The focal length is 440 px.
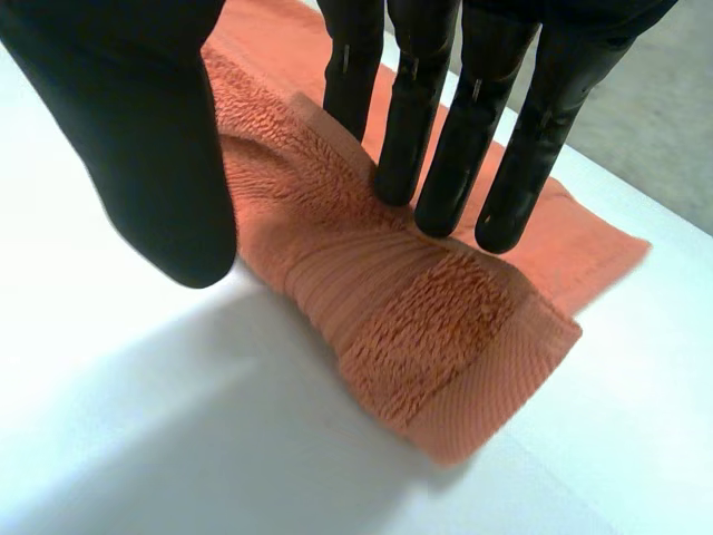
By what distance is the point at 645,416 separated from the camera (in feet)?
0.650

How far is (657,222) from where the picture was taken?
0.480 m

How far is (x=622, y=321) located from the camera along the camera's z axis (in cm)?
25.6

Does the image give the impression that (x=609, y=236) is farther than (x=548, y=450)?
Yes

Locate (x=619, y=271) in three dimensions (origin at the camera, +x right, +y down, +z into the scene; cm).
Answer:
(19.2, 0.5, 31.2)

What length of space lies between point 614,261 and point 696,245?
0.223m

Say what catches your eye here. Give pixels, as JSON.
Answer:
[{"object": "bunched towel", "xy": [423, 323]}]

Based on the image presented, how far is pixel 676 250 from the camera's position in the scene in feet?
1.359

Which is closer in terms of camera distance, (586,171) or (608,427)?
(608,427)

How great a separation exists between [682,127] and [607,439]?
1.688 ft

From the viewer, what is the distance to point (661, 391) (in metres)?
0.217

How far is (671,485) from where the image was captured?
0.173 meters

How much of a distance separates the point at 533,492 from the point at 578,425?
0.144ft

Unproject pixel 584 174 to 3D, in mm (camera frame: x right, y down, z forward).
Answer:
(278, -107, 524)

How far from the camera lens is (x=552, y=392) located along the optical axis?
0.613 ft

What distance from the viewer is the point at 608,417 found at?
188 mm

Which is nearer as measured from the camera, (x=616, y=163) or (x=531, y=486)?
(x=531, y=486)

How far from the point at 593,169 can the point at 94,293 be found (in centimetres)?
57.9
